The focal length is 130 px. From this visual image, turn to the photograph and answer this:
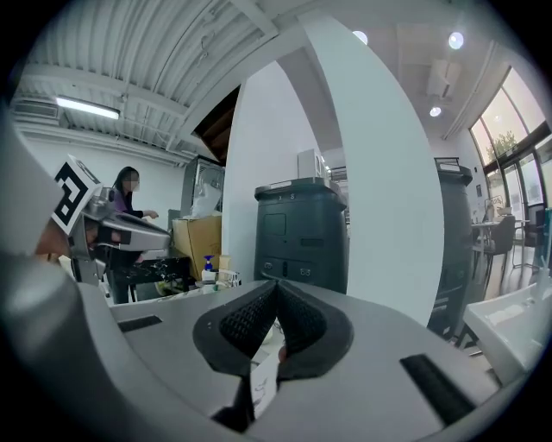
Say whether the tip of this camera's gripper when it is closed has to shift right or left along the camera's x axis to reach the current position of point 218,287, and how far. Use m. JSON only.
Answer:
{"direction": "left", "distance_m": 0.208}

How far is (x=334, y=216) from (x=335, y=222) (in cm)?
3.3

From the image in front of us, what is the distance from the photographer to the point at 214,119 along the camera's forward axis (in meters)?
1.738

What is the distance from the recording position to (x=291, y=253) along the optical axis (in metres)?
0.695

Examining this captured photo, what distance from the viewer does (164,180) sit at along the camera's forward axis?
8.641 feet

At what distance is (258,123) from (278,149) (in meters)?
0.384

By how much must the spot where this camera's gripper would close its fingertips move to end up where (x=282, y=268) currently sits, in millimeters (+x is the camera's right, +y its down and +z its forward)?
(37, 244, 609)

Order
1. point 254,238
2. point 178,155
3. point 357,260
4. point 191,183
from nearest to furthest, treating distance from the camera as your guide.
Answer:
point 357,260 → point 254,238 → point 191,183 → point 178,155

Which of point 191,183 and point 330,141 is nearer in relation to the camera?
point 191,183

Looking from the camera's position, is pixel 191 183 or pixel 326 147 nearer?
pixel 191 183

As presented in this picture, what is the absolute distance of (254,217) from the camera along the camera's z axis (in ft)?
3.620

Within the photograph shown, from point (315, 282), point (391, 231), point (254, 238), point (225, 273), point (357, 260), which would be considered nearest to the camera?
point (391, 231)

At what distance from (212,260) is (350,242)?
3.135 ft

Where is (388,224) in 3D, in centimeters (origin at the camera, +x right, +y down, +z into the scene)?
(23.4, 1.6, 22.5)

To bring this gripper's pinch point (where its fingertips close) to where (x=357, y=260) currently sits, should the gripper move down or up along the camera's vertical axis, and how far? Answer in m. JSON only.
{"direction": "down", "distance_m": 0.043}

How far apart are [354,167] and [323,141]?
5.430 metres

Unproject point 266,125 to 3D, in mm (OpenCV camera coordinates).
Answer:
(-114, -1022, 1281)

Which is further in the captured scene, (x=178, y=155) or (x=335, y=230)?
(x=178, y=155)

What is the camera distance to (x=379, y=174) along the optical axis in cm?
23.7

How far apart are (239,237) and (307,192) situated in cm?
60.1

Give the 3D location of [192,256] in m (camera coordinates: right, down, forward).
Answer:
(-0.593, 0.280, 0.803)

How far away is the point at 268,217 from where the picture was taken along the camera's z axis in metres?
0.806

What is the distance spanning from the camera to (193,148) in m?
2.492

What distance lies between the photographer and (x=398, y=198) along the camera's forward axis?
0.215 meters

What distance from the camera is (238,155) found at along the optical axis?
966 millimetres

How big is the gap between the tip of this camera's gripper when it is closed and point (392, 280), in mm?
285

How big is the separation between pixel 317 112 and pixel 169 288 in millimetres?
5150
